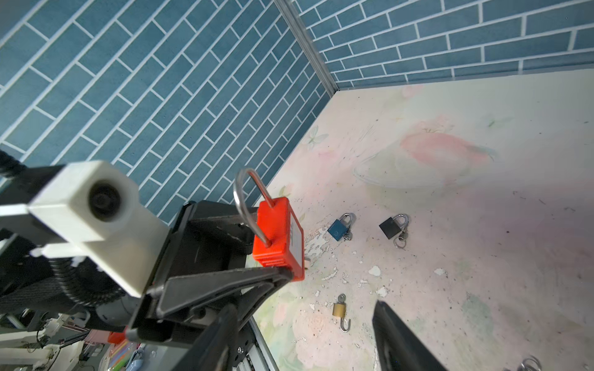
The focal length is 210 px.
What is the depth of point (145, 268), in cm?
14.9
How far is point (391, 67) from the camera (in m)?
0.62
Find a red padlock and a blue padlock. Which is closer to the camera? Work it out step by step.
Red padlock: pixel (277, 228), depth ≈ 12.4 cm
Blue padlock: pixel (339, 229), depth ≈ 46.2 cm
Depths: 12.4 < 46.2
Answer: red padlock
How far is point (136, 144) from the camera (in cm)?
56.6
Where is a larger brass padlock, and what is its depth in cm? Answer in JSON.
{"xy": [339, 309], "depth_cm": 37.9}
